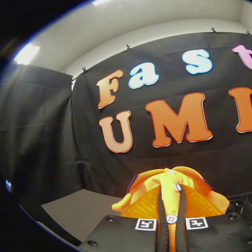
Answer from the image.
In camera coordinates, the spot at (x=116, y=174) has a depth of 0.91 m.
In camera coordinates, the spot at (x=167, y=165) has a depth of 0.69 m.
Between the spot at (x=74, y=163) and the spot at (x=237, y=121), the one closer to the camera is the spot at (x=237, y=121).
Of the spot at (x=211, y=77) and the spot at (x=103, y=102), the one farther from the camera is the spot at (x=103, y=102).
